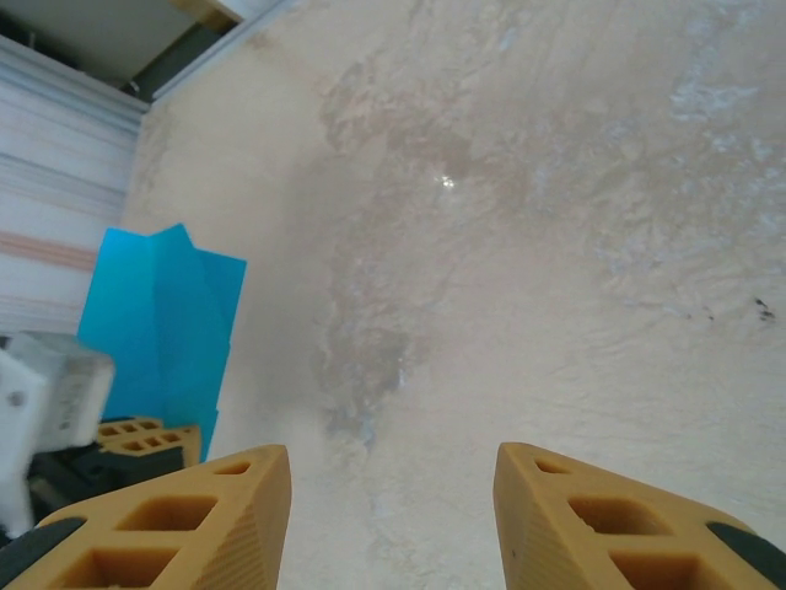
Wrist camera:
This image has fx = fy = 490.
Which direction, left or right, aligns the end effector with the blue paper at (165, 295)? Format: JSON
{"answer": "left"}
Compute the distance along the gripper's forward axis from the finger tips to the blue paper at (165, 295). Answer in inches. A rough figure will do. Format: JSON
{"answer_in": 7}
